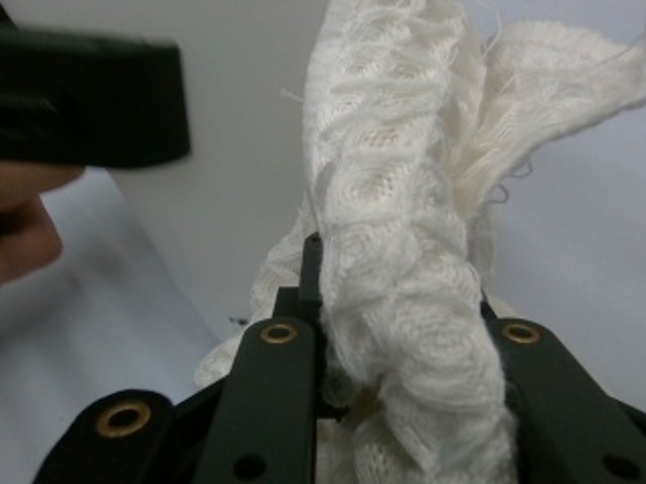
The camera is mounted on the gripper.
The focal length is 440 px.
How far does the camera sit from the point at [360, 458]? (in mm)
It's about 71 millimeters away.
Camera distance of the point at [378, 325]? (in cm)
Depth: 6.6 centimeters.
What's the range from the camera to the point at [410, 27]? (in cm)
8.9 centimeters from the camera.
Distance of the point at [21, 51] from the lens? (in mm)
Approximately 68 millimeters.
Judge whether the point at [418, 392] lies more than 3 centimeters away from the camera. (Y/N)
Y
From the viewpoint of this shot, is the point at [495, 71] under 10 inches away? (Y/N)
Y
